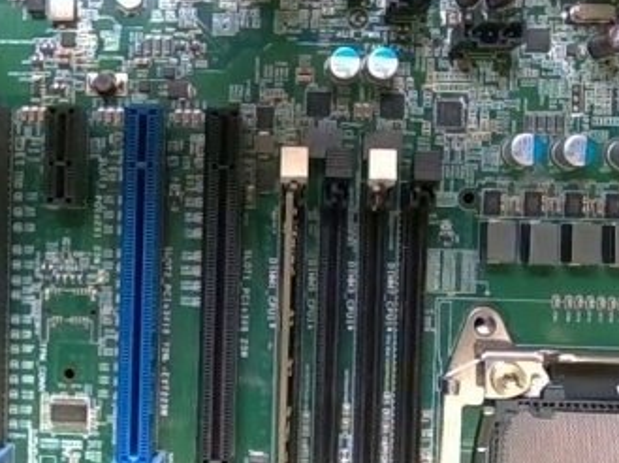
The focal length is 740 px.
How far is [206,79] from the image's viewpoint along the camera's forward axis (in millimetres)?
193

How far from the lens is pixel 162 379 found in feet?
0.634

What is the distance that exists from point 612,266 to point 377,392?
67 millimetres

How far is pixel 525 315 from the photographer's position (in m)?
0.198

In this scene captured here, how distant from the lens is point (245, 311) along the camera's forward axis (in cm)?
19.4

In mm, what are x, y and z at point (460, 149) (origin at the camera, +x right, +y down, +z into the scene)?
(38, -21, 196)

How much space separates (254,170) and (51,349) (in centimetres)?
7.2

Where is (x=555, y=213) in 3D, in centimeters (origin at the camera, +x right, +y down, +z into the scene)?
(6.3, -0.5, 19.7)

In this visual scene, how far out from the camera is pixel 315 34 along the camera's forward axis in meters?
0.194

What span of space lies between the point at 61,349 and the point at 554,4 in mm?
157

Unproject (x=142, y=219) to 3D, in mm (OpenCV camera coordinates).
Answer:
(-43, -3, 185)

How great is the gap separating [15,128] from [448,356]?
12.9 cm

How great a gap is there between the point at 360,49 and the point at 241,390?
94 millimetres

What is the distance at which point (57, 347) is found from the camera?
7.56 inches

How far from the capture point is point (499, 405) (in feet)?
0.643

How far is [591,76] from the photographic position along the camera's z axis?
0.198 m

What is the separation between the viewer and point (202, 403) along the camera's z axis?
189 mm

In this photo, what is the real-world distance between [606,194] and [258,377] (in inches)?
3.98
